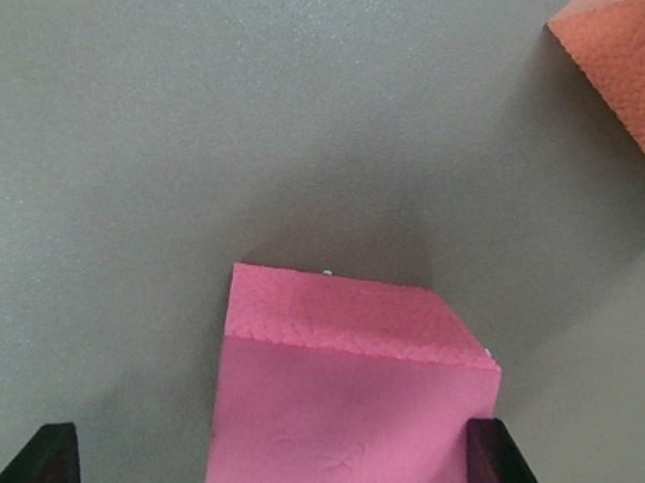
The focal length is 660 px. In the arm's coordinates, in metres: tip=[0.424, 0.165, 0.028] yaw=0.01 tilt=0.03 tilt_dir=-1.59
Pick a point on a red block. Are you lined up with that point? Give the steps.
Red block: at (346, 465)
Going straight down, the gripper lands at: (272, 432)
Error right in the picture ~ 0.017 m
Error up in the picture ~ 0.005 m (as if seen from straight overhead; perspective puts the point's pixel below the landing spot)
Picture right, in the arm's axes = (cos(yaw), sin(yaw)) = (cos(0.01), sin(0.01)) = (1.000, 0.010)
Picture up, in the arm's axes = (-sin(yaw), cos(yaw)) = (-0.010, 1.000)
Move = error right * picture right + error up * picture up = 0.017 * (1.000, 0.010) + 0.005 * (-0.010, 1.000) = (0.017, 0.005) m
Target = tip + move = (0.424, 0.165) + (0.017, 0.005) = (0.441, 0.170) m
Length of the move = sqrt(0.017**2 + 0.005**2) = 0.018 m
Lined up (within 0.02 m)? 0.018 < 0.02, so yes
